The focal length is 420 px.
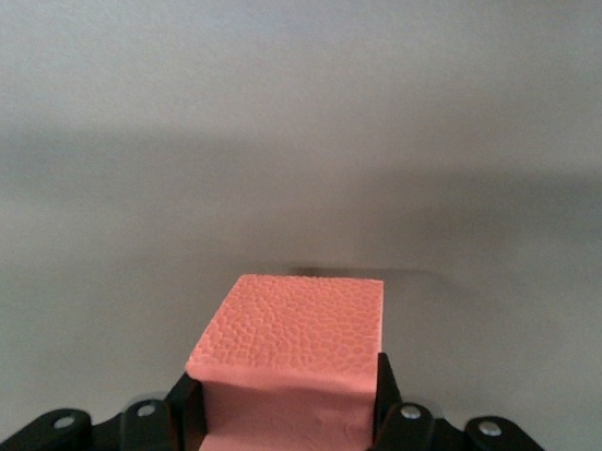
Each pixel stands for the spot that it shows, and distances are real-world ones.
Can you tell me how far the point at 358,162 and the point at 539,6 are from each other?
92mm

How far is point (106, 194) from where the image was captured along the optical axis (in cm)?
19.9

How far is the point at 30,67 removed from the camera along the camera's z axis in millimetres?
182

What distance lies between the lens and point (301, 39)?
169 millimetres

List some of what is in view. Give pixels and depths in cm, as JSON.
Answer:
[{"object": "orange block", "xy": [294, 336], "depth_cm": 13.5}]

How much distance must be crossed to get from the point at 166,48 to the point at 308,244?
103mm

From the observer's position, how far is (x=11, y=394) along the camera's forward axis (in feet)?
0.80

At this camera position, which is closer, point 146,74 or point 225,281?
point 146,74

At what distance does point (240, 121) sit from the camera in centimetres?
18.2

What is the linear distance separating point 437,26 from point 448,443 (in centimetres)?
14.7

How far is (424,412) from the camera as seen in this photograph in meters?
0.11

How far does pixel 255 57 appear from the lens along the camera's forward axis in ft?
0.57

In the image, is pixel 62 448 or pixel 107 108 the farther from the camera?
pixel 107 108

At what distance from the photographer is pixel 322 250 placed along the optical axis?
0.20 m

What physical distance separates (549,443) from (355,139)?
0.20 meters

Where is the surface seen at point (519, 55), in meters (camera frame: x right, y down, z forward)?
(0.088, -0.068, 0.165)

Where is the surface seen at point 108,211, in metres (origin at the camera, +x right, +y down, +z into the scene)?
(-0.090, -0.007, 0.201)

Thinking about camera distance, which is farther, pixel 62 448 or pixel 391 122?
pixel 391 122
